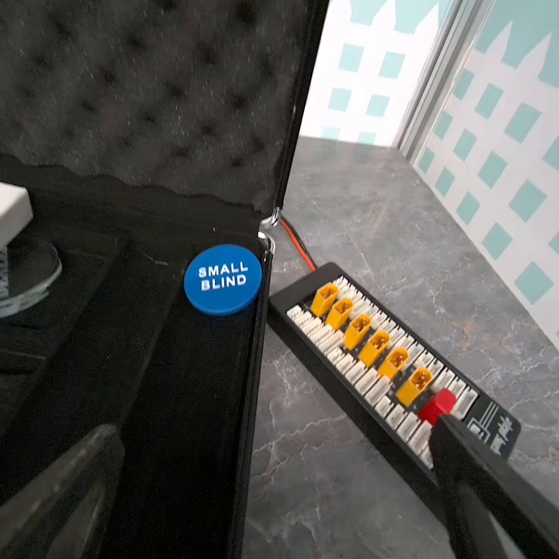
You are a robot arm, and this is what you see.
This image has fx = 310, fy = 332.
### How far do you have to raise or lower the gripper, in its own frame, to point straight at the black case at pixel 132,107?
up: 8.6 centimetres

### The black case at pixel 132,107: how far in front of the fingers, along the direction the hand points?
15.3 centimetres

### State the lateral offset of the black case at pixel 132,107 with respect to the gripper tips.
left: 8.7 centimetres

